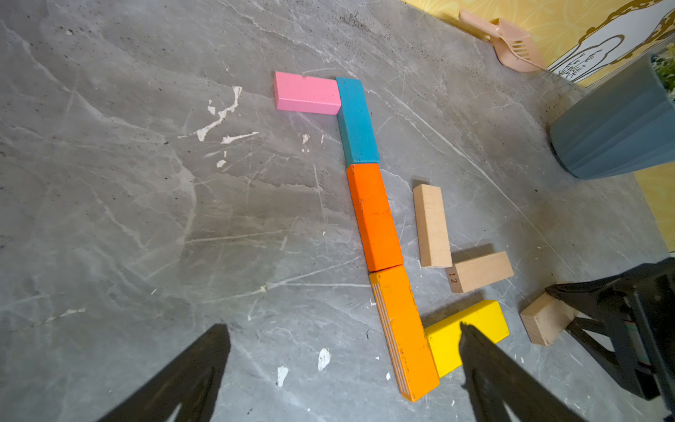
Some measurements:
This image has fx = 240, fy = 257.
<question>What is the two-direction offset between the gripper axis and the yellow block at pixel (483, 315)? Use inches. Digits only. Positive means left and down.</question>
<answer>(-5.1, 3.6)</answer>
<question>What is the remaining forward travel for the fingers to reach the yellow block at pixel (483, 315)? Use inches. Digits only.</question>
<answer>3.4</answer>
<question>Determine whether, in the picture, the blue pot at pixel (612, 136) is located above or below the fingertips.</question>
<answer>above</answer>
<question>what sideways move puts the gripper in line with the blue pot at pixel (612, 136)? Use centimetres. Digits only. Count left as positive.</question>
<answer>-36.2</answer>
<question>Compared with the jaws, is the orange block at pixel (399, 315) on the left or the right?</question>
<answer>right</answer>
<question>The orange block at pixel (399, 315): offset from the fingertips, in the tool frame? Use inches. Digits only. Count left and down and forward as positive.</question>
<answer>(-1.8, 2.7, 2.6)</answer>
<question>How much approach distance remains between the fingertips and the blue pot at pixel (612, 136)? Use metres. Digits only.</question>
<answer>0.253</answer>
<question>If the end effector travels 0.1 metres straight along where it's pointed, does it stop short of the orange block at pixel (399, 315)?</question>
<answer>no</answer>
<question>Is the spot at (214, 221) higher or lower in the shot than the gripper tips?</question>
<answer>higher</answer>
